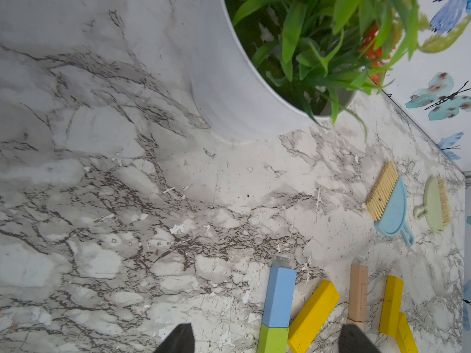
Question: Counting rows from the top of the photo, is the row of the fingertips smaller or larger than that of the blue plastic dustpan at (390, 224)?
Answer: larger

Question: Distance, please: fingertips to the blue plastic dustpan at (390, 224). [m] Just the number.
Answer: 0.397

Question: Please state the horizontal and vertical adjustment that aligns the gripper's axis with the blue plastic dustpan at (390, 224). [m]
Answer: right 0.232 and down 0.129

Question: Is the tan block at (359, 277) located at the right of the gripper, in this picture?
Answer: yes

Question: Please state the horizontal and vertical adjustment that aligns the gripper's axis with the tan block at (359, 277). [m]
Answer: right 0.143 and down 0.158

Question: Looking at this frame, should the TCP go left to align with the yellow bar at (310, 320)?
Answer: no

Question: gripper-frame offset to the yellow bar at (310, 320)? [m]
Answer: right 0.055, down 0.156 and forward 0.126

